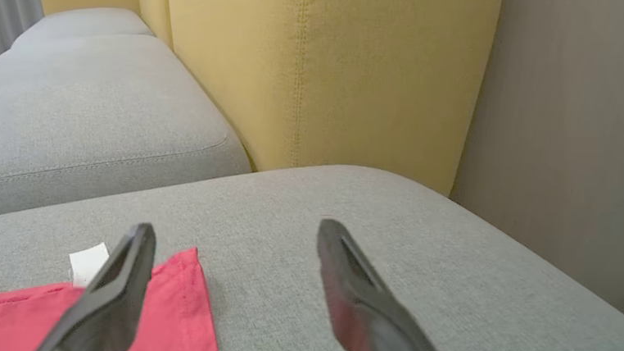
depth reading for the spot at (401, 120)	57.7 centimetres
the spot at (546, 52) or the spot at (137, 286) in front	the spot at (137, 286)
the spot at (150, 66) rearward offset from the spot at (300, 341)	64.6 centimetres
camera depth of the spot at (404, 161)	61.0 centimetres
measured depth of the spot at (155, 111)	60.3 centimetres
